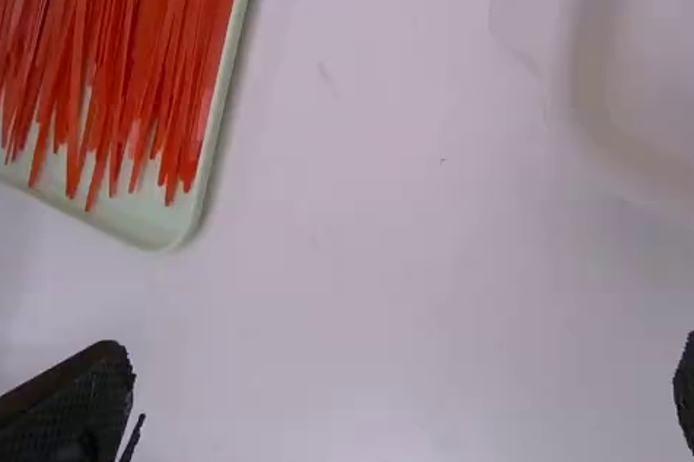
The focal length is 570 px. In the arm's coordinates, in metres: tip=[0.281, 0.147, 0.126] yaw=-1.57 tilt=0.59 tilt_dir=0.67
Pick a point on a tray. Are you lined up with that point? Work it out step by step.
Tray: at (155, 219)
Spot straight below the gripper: (552, 240)
Offset right in the picture ≈ -0.220 m
Offset up in the picture ≈ 0.002 m
Picture right, in the arm's axes = (cos(yaw), sin(yaw)) = (cos(-1.57), sin(-1.57)) = (0.001, -1.000)
Picture up, in the arm's axes = (-sin(yaw), cos(yaw)) = (1.000, 0.001)
Move = offset right · picture right + offset up · picture up = -0.220 · (0.001, -1.000) + 0.002 · (1.000, 0.001) = (0.002, 0.220) m
Goal = tip + move = (0.281, 0.147) + (0.002, 0.220) = (0.283, 0.367) m
Length of the move = √(0.002² + 0.220²) = 0.220 m
Lined up (within 0.02 m)? 0.220 ≥ 0.02, so no
